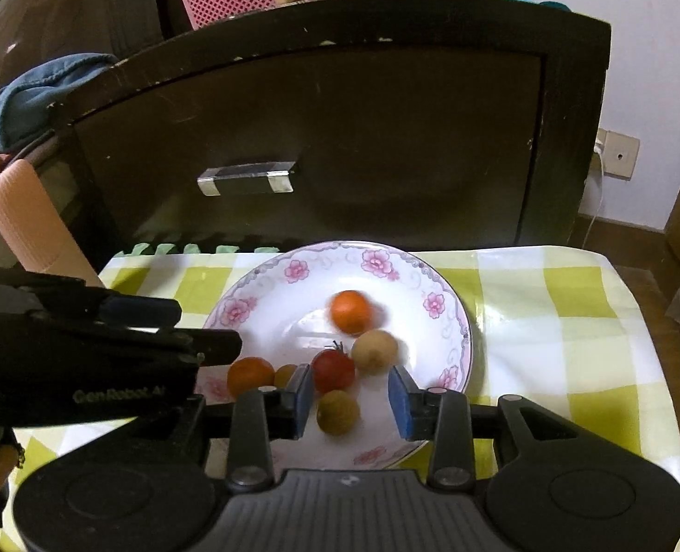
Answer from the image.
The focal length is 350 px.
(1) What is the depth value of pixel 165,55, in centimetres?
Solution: about 21.3 centimetres
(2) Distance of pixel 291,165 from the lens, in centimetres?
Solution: about 26.3 centimetres
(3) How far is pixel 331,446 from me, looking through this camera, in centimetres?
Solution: about 18.4 centimetres
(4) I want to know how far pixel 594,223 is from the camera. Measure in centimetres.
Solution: about 59.2 centimetres
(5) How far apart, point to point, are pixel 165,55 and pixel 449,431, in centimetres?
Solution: about 30.9 centimetres
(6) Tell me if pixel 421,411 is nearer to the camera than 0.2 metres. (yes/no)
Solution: yes
